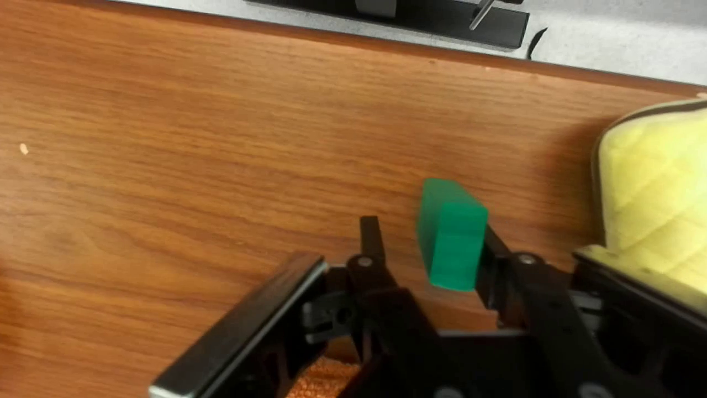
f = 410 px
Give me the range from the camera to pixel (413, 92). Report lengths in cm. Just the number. 17.9
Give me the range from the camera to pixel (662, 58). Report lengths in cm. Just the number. 81.7
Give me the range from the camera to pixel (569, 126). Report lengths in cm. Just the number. 17.5
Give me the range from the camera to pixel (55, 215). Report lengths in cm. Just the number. 20.8
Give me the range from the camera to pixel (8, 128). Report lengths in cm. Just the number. 20.2
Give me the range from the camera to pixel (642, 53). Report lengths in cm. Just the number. 82.0
